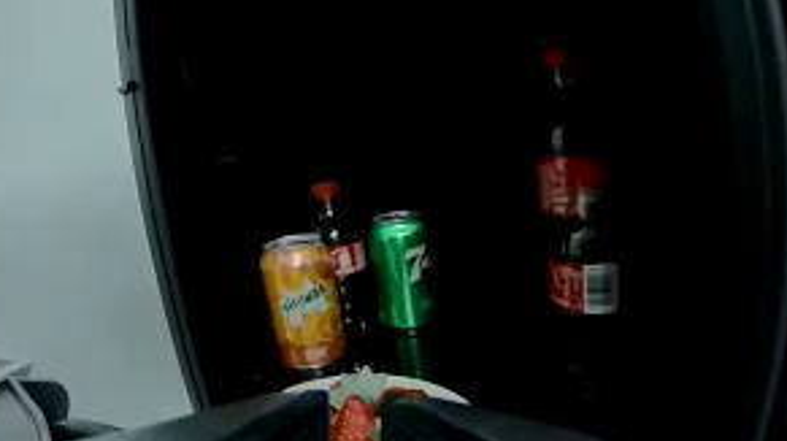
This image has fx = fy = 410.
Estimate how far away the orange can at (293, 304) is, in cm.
34.6
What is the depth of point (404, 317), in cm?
39.7
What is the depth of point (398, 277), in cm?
39.2
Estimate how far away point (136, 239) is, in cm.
60.3
